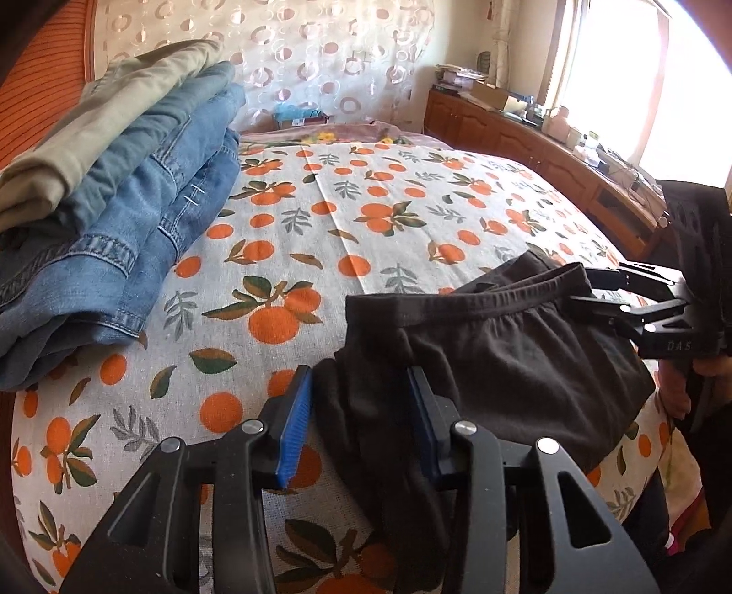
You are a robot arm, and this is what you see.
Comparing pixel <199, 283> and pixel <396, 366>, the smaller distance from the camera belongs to pixel <396, 366>.
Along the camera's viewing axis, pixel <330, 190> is 9.6in out.
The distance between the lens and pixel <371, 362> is 5.2in.
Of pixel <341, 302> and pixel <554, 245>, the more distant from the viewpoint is pixel <554, 245>.
